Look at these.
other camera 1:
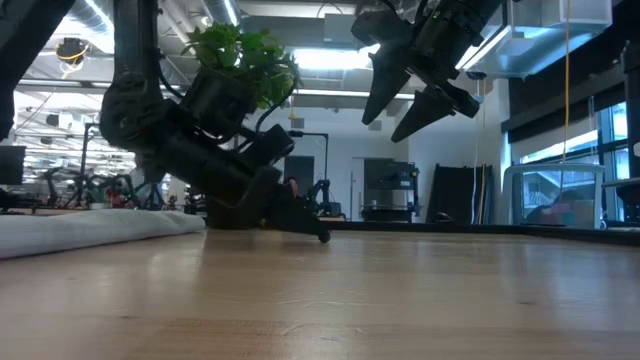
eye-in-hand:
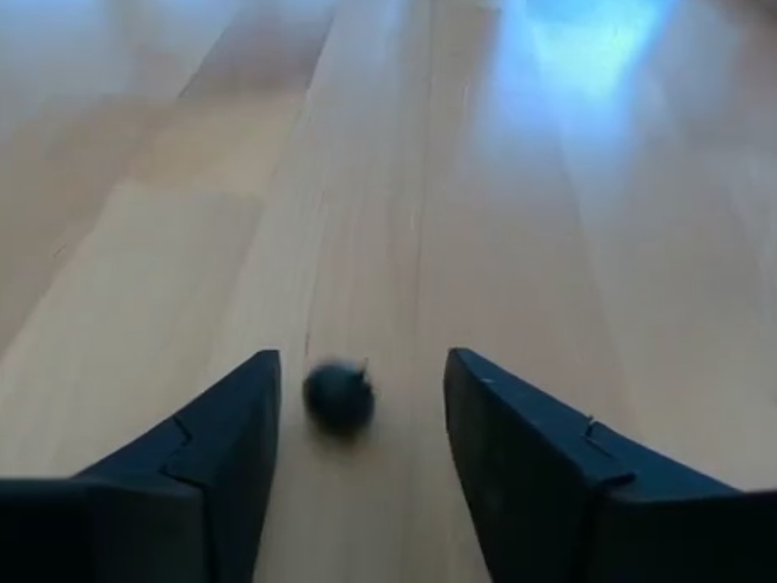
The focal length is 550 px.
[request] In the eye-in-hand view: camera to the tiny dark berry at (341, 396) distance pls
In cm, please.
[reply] 10.9cm
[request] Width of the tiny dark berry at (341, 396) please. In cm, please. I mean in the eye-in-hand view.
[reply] 1.4cm
